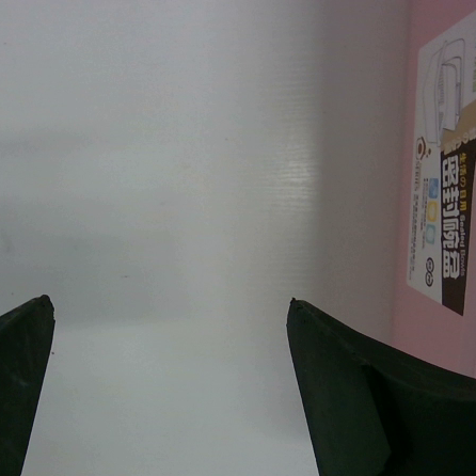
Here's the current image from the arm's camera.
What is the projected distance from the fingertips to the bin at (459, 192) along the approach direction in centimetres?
Approximately 8.1 centimetres
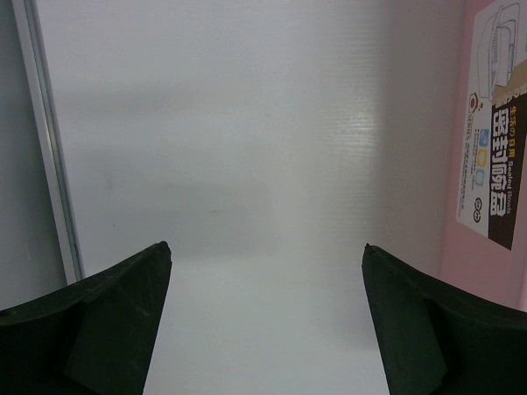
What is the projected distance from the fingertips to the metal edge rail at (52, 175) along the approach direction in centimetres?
Approximately 14.0 centimetres
